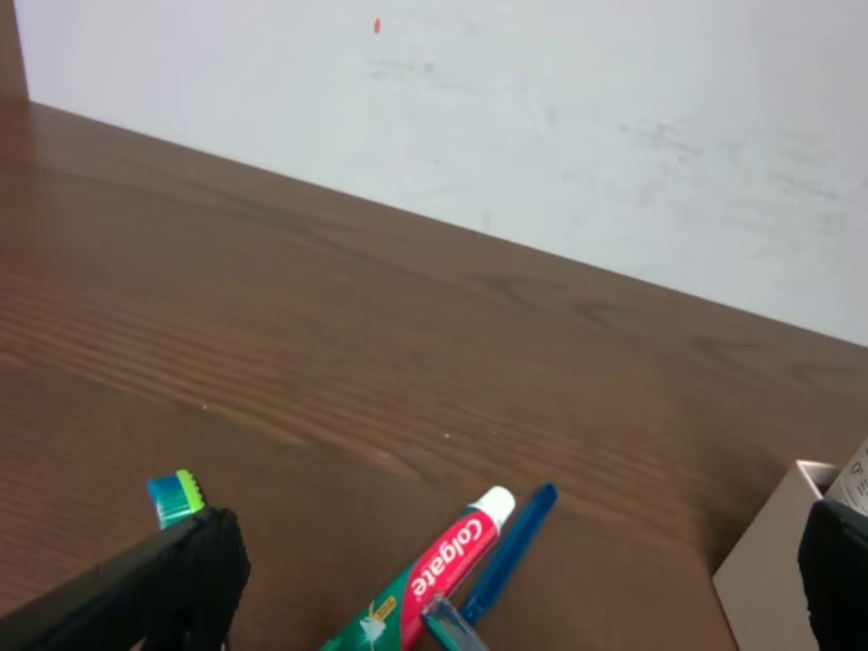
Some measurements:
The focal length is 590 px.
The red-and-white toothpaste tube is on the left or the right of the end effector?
left

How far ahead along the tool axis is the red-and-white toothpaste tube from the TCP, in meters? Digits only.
0.121

